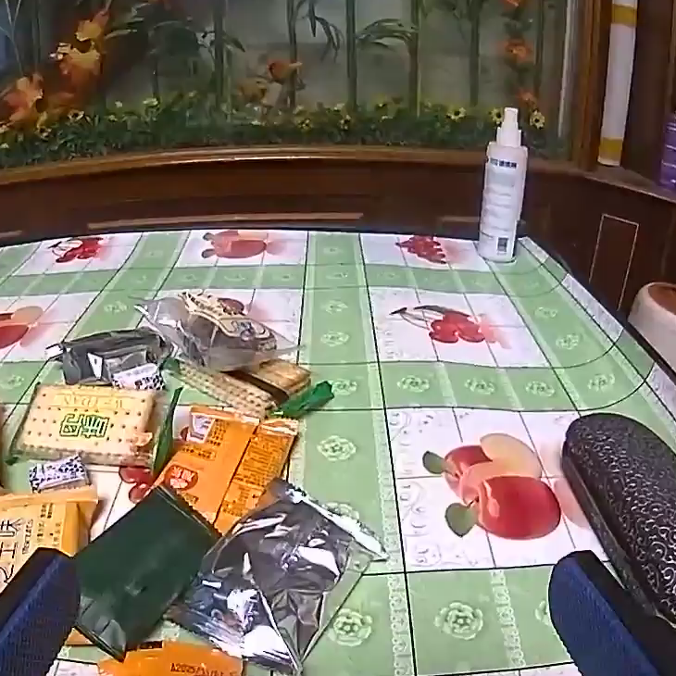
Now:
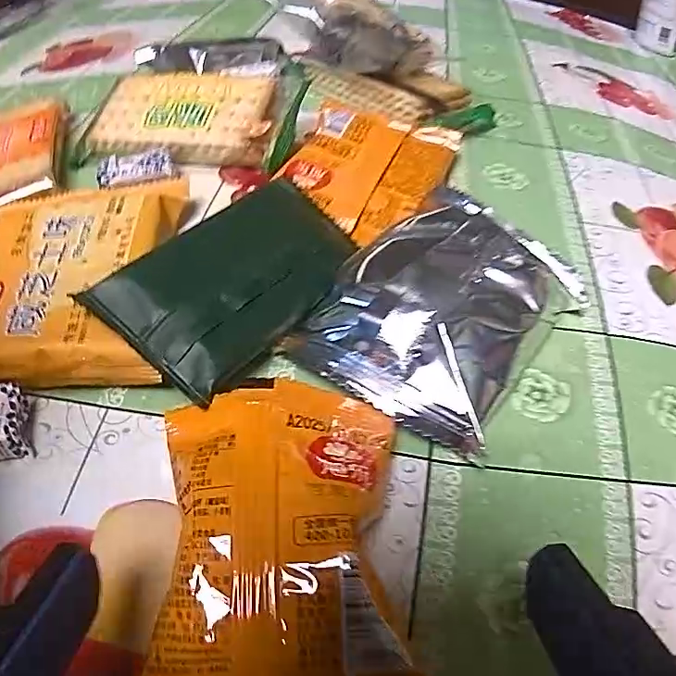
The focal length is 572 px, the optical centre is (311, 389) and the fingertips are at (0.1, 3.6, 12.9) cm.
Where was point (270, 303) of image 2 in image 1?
[158, 586]
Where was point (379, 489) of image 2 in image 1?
out of view
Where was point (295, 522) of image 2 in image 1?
out of view
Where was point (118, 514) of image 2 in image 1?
out of view
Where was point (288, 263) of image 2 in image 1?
[168, 557]
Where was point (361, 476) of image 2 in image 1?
out of view
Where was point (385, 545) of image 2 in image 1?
out of view
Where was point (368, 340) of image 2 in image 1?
[221, 609]
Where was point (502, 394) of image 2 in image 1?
[319, 631]
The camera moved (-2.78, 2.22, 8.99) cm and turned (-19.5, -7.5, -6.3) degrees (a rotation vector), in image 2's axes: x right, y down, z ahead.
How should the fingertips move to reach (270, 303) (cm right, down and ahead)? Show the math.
In image 1: (158, 586)
Lens distortion: too large to triangulate
Estimated depth ~ 16.8 cm
Right of the camera = (x - centre x) * depth / focal length = (270 - 311) * 16.8 / 572 = -1.2 cm
Down from the camera = (y - centre y) * depth / focal length = (303 - 389) * 16.8 / 572 = -2.5 cm
Offset = (right, down, depth) - fingertips = (-1.2, -2.5, 16.8) - (0.1, 3.6, 12.9) = (-1.3, -6.1, 3.9) cm
If I closed now, would that point be between the fingertips? no
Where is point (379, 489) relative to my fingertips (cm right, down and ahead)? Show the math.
In image 1: out of view, so can't triangulate
Estimated depth ~ 13.6 cm
Right of the camera = (x - centre x) * depth / focal length = (379 - 311) * 13.6 / 572 = 1.6 cm
Down from the camera = (y - centre y) * depth / focal length = (489 - 389) * 13.6 / 572 = 2.4 cm
Offset = (right, down, depth) - fingertips = (1.6, 2.4, 13.6) - (0.1, 3.6, 12.9) = (1.5, -1.2, 0.7) cm
If I closed now, would that point be between the fingertips? maybe
